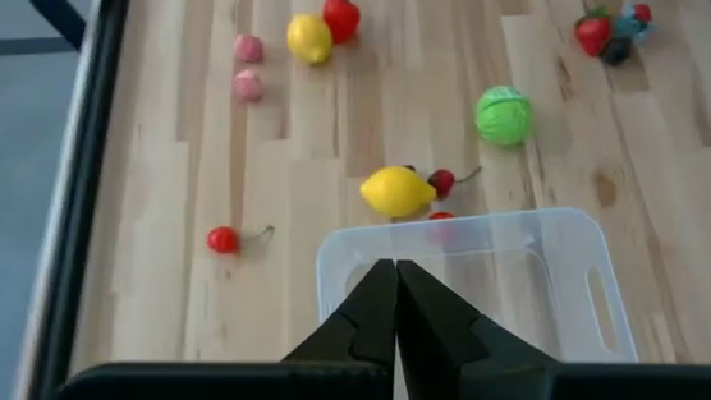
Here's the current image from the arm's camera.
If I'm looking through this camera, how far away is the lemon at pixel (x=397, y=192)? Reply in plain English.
Roughly 0.337 meters from the viewpoint.
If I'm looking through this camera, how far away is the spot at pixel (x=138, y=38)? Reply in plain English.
Roughly 0.446 meters from the viewpoint.
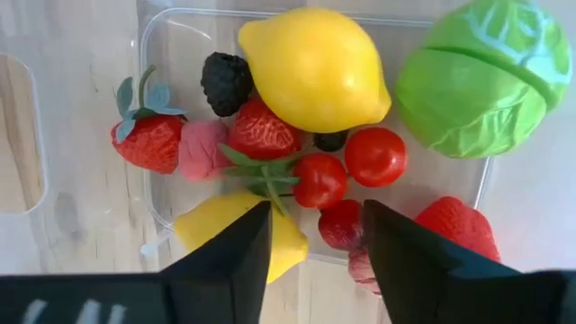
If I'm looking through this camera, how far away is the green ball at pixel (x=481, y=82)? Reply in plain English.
Roughly 0.089 meters from the viewpoint.
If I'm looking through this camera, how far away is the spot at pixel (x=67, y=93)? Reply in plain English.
Roughly 0.163 meters from the viewpoint.
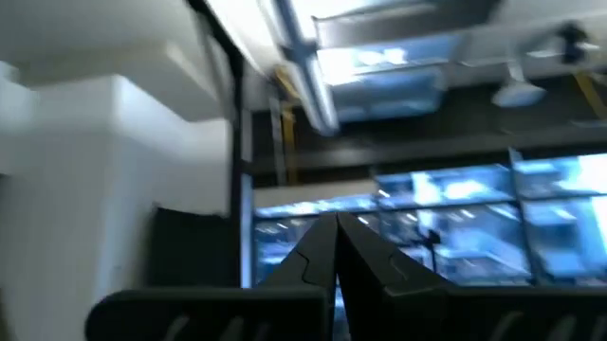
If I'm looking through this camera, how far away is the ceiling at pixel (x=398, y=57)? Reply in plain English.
Roughly 2.832 meters from the viewpoint.
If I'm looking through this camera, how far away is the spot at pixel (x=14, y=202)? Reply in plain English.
Roughly 1.915 meters from the viewpoint.
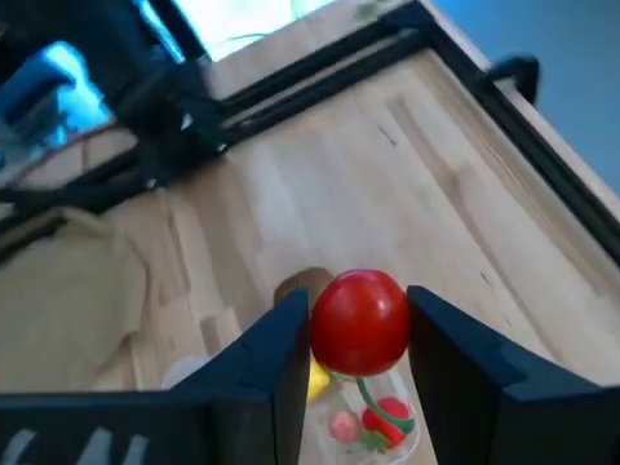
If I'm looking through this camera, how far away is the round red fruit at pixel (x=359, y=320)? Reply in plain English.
Roughly 0.093 meters from the viewpoint.
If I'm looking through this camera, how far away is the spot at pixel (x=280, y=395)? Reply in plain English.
Roughly 0.064 meters from the viewpoint.
